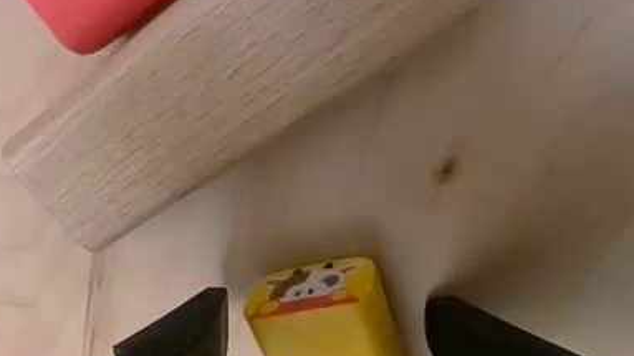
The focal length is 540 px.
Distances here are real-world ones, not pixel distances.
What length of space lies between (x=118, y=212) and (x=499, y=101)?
6.0 cm

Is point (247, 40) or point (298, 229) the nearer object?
point (247, 40)

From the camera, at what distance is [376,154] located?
0.278ft

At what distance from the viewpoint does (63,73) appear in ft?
0.280

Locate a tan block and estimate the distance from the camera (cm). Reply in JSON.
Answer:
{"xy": [244, 73], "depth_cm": 7.2}

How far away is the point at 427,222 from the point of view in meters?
0.090

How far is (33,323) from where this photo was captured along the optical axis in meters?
0.109

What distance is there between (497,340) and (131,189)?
0.200 ft

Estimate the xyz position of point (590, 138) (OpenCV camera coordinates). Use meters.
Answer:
(0.040, -0.006, 0.081)

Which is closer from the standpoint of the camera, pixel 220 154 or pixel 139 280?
pixel 220 154

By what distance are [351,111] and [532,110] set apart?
26 millimetres

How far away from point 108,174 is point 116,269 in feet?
0.092

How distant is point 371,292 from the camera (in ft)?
0.291

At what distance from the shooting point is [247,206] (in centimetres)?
9.2

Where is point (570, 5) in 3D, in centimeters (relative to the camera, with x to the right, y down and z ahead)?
(3.3, -2.2, 7.3)

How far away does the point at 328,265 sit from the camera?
0.319ft

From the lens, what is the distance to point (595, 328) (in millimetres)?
93
